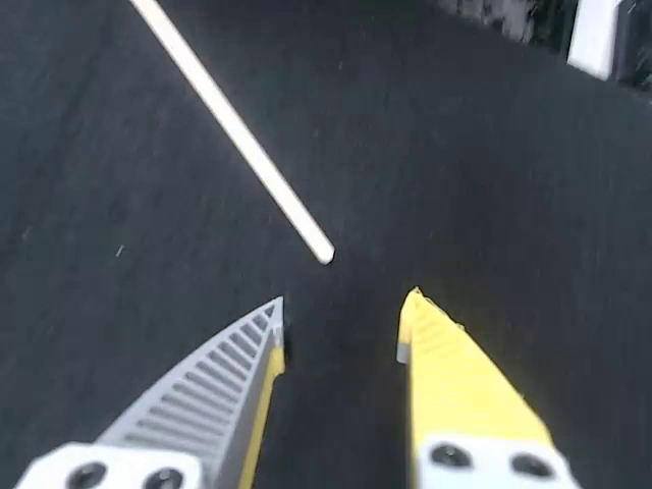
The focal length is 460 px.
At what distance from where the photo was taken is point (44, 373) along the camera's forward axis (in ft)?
0.50

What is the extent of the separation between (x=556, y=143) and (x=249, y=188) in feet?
0.47

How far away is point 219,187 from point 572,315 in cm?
15.9

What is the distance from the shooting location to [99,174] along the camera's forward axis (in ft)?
0.55

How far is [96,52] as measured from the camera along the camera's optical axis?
175mm

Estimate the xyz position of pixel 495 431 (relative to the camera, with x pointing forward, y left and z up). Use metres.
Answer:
(0.082, -0.032, -0.034)

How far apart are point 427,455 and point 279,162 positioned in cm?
13.0

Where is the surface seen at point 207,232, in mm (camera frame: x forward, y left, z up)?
(173, 40, 2)

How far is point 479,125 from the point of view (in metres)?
0.21

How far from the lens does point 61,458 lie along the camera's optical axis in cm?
7.2

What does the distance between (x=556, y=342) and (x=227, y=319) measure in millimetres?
138

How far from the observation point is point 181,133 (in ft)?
0.58

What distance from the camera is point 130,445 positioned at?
7.9 cm

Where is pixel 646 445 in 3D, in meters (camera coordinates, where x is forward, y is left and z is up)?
(0.199, -0.143, -0.090)

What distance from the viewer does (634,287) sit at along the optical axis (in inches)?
8.31

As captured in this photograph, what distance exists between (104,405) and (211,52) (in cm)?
13.6

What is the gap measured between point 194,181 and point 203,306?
0.153 feet

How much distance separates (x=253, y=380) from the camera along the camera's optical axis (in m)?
0.10
